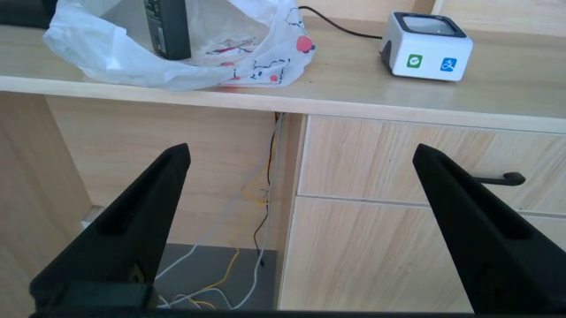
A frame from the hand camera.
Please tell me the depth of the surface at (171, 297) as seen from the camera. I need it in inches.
43.2

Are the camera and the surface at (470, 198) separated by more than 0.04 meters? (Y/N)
Y.

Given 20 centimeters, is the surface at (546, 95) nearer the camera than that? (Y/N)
N.

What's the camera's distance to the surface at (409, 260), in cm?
51.0

